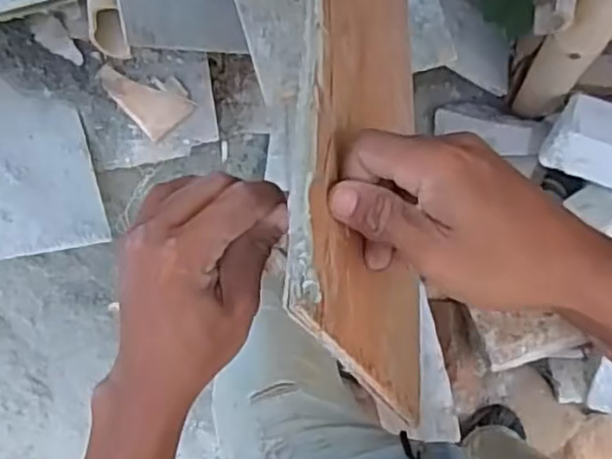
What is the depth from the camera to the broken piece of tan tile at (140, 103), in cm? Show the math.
Edge pixels: (105, 64), (170, 131)
True size across the line of sight ≈ 15.7 cm
Size in the image = √((170 - 105)² + (131 - 64)²) = 93 px
Focal length ≈ 680 px
Depth = focal length × true size / size in the image = 680 × 15.7 / 93 = 114.8 cm
